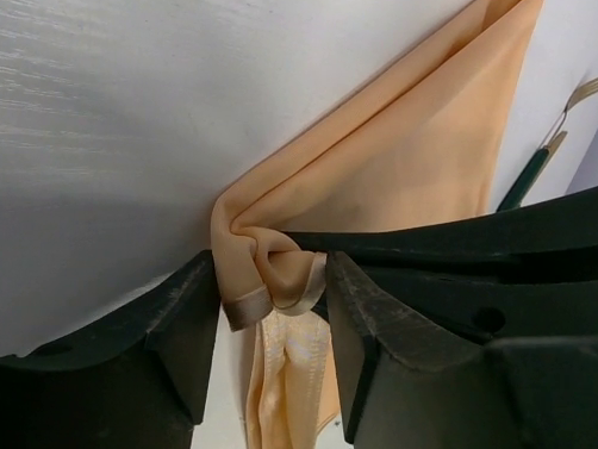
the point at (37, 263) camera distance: 11 centimeters
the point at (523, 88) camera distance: 33 centimeters
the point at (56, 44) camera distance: 9 centimeters
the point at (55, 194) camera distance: 11 centimeters
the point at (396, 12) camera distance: 17 centimeters
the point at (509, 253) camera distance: 14 centimeters
